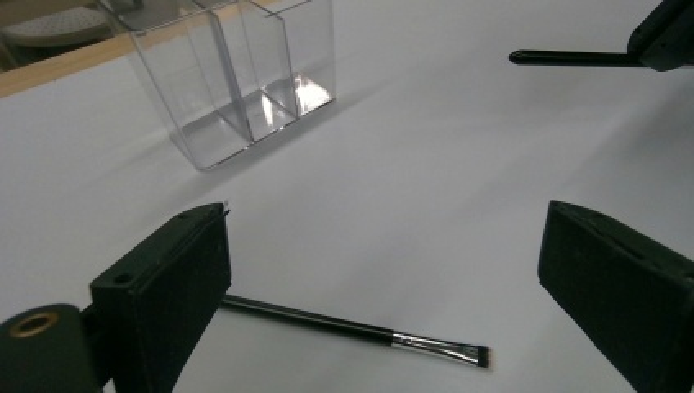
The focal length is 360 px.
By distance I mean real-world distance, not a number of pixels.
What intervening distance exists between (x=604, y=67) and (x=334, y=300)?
0.323 m

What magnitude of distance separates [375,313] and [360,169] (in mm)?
102

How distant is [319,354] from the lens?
6.75 inches

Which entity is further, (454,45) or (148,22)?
(454,45)

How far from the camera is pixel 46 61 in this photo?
0.386 m

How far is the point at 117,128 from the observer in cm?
28.1

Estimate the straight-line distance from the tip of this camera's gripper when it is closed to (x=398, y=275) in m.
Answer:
0.093

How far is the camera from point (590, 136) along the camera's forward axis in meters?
0.264

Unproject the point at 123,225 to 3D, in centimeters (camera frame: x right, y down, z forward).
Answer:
(-14.1, 1.8, 22.2)

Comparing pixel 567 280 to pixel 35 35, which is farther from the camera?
pixel 35 35

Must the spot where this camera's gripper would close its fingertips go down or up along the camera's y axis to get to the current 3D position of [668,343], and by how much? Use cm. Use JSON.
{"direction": "down", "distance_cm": 1.8}

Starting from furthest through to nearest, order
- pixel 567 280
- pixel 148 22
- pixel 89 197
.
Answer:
1. pixel 89 197
2. pixel 148 22
3. pixel 567 280

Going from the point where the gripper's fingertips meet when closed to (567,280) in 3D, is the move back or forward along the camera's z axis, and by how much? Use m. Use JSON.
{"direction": "back", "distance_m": 0.028}

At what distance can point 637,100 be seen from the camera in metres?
0.289

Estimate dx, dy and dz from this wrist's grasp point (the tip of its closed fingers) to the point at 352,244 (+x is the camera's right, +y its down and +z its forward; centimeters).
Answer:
(-0.7, 2.1, 9.7)

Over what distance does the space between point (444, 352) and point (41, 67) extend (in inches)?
18.74

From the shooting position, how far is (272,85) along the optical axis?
0.244 meters

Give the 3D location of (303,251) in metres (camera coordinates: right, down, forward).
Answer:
(-0.026, 0.032, 0.208)

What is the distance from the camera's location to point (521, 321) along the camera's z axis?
0.588 feet

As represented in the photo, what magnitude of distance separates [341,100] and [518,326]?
0.210 m

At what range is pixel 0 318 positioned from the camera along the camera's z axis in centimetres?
18.6

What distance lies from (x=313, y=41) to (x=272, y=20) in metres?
0.039

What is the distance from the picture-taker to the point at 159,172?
250 mm

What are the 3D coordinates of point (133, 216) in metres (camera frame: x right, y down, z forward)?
(-0.137, 0.013, 0.226)

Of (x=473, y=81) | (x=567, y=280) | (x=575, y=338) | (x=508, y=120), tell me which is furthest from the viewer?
(x=473, y=81)

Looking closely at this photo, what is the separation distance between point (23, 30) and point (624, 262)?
2.025 metres

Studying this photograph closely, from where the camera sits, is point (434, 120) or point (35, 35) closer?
point (434, 120)
